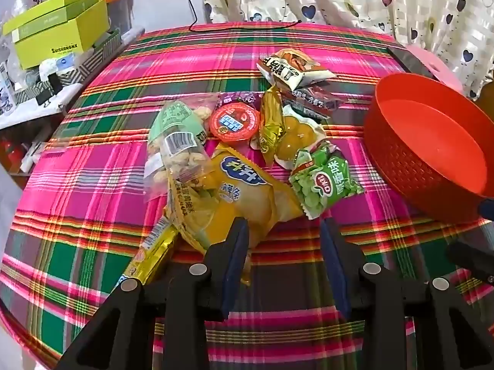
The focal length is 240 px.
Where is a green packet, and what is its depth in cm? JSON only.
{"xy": [320, 179], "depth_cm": 18.1}
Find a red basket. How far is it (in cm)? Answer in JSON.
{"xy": [431, 143], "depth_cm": 26.5}
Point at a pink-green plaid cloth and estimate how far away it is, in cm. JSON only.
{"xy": [284, 347], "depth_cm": 12.7}
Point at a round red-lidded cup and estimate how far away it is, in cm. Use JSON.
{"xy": [233, 122], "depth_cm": 21.1}
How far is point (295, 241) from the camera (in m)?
0.18
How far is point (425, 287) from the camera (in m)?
0.07
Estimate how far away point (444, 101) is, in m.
0.30
